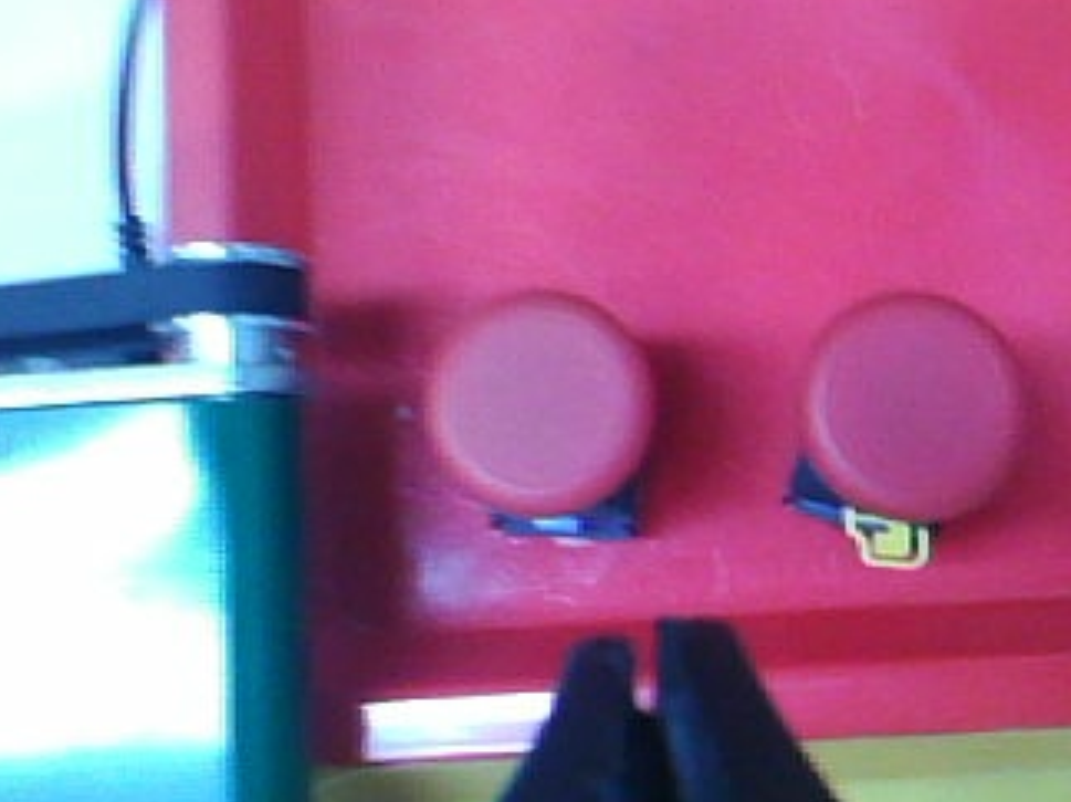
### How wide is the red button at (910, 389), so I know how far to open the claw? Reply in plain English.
The red button at (910, 389): about 1.4 in.

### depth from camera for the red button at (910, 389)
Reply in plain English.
Around 10.5 in.

